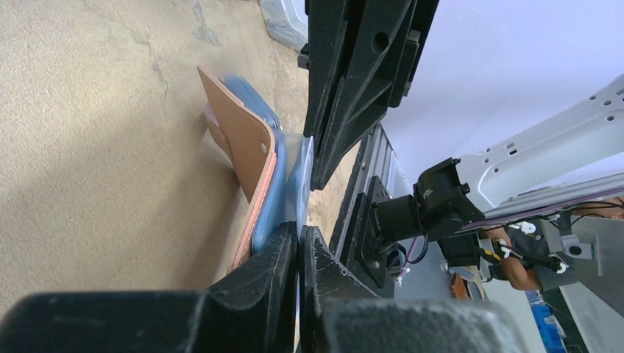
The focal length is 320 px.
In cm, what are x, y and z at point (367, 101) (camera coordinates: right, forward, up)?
(2.9, 18.3, 4.5)

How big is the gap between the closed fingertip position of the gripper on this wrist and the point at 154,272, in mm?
94

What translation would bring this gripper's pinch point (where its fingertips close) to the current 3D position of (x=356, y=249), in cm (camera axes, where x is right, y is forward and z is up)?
(5.9, 25.8, -6.6)

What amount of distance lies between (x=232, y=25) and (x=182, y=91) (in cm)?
13.0

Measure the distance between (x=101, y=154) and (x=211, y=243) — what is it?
87 millimetres

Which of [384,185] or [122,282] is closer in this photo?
[122,282]

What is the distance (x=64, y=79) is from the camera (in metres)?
0.168

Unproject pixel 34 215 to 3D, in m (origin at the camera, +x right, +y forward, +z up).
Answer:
(-0.126, 0.139, -0.016)

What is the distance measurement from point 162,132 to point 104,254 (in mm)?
87

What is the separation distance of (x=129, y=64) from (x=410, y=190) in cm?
68.0

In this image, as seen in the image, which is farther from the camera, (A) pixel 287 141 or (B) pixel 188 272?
(B) pixel 188 272

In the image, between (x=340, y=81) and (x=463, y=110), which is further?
(x=463, y=110)

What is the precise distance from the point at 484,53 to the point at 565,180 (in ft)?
1.094

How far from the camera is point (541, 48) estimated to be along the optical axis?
0.554 meters

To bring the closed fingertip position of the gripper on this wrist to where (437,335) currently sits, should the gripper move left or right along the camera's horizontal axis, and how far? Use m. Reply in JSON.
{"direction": "right", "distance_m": 0.020}

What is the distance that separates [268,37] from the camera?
39.0 cm

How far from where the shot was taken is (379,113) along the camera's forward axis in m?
0.205

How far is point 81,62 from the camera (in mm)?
178

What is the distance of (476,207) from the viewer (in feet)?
1.266

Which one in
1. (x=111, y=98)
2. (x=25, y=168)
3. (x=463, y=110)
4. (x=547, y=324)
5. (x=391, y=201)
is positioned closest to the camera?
(x=25, y=168)

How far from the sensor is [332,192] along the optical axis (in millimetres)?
414

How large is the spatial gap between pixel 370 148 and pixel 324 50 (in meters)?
0.483

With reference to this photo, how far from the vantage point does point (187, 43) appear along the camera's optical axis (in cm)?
26.0

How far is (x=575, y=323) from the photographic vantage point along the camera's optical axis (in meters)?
2.396

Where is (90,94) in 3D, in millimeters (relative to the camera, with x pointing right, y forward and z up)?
(-129, 177, 48)

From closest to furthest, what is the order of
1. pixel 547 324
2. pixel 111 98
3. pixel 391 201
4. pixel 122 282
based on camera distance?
pixel 122 282, pixel 111 98, pixel 391 201, pixel 547 324

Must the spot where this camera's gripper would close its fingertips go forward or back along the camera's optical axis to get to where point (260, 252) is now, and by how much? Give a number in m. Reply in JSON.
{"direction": "back", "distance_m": 0.045}
